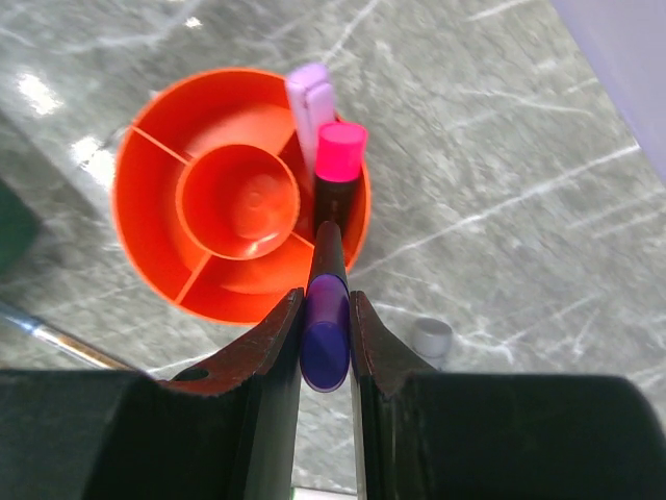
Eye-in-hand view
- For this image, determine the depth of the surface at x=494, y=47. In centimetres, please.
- 32.3 centimetres
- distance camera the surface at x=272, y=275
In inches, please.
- 10.9 inches
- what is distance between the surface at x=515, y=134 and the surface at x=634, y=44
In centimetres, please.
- 9.6 centimetres
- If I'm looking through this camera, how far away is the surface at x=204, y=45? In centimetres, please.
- 31.0 centimetres
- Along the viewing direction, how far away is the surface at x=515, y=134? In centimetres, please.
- 33.6 centimetres
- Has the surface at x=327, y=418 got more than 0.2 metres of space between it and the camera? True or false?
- true
